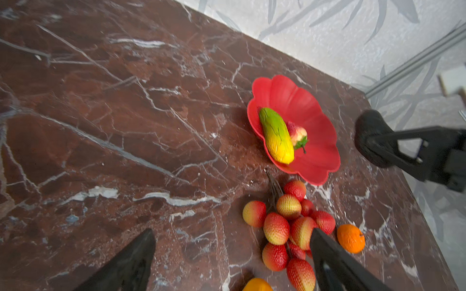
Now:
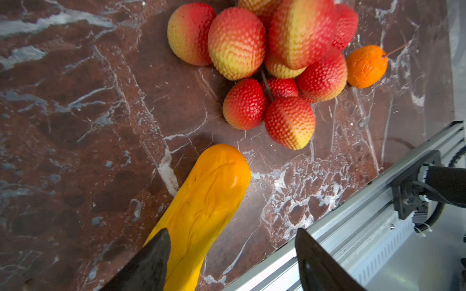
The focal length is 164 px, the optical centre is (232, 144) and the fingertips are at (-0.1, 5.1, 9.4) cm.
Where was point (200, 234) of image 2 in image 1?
out of view
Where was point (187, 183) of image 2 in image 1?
out of view
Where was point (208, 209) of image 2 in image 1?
out of view
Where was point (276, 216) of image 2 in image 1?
out of view
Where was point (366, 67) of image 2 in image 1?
[350, 239]
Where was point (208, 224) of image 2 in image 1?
out of view
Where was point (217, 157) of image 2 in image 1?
[259, 290]
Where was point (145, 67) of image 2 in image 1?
[228, 223]
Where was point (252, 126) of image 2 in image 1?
[278, 269]
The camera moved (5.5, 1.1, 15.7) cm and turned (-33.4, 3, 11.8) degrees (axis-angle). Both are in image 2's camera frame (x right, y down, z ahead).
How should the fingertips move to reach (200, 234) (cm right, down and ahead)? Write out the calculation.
In image 1: out of view, so can't triangulate
Depth by eye ≈ 10.5 cm
Right of the camera ≈ -2.0 cm
Down from the camera ≈ 5.4 cm
From the fingertips = (right, down, depth) - fingertips = (-2.0, 5.4, 10.5) - (-0.1, 5.1, 9.4) = (-1.9, 0.3, 1.1) cm
Is that point where the fingertips would close? maybe
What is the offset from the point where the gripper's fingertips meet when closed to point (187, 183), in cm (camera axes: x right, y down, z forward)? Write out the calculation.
In image 1: out of view, so can't triangulate
Depth by eye ≈ 12.4 cm
Right of the camera ≈ -3.4 cm
Down from the camera ≈ 2.7 cm
From the fingertips = (right, down, depth) - fingertips = (-3.4, 2.7, 12.4) - (-0.1, 5.1, 9.4) = (-3.3, -2.4, 3.0) cm
Is that point where the fingertips would close? no
